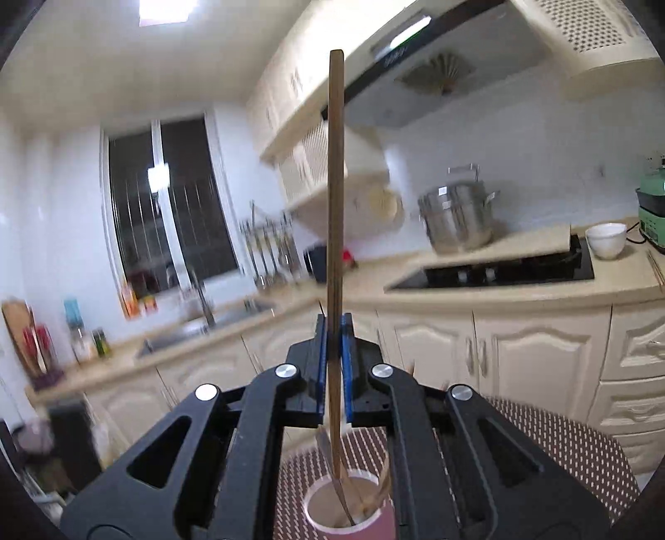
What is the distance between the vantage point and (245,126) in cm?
174.9

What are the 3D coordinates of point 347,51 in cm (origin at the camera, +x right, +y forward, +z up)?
(5.7, 84.1, 87.7)

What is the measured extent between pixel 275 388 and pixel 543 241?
2.810 feet

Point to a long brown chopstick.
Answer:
(336, 187)

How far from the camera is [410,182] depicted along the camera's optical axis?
1.338m

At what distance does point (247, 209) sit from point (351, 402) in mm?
1801

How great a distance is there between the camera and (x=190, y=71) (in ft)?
3.858

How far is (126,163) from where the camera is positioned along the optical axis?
131.0 cm

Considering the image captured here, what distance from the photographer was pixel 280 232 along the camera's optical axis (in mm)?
1826

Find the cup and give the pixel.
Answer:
[353,515]

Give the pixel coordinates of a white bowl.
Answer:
[607,241]

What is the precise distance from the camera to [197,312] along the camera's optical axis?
1439mm

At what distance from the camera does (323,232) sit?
2017 millimetres

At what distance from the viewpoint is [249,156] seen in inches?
69.16

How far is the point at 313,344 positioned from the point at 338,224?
2.00 inches

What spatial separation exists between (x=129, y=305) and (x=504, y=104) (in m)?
2.270

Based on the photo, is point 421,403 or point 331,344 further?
point 331,344

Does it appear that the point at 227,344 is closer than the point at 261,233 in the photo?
Yes

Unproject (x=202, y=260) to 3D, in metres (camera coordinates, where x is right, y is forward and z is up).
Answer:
(-0.902, 1.592, -0.029)

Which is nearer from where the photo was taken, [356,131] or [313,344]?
[313,344]
